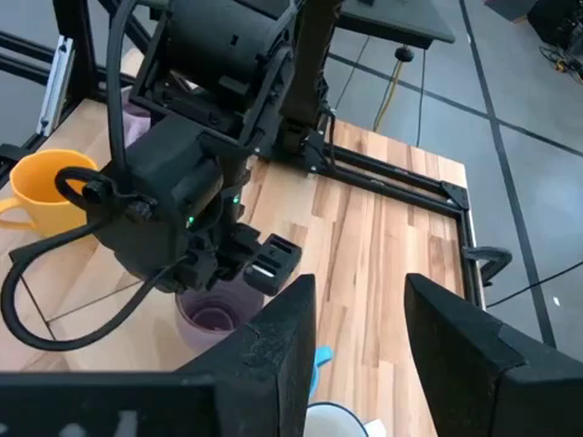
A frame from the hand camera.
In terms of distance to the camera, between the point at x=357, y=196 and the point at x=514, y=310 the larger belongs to the point at x=514, y=310.
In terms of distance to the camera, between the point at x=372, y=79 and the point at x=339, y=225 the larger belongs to the point at x=372, y=79.
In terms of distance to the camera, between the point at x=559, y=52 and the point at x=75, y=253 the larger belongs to the point at x=559, y=52.
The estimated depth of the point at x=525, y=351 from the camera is 2.4 inches.
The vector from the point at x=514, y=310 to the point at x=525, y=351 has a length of 81.2 inches.
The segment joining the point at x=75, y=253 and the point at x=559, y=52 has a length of 211.3 inches.
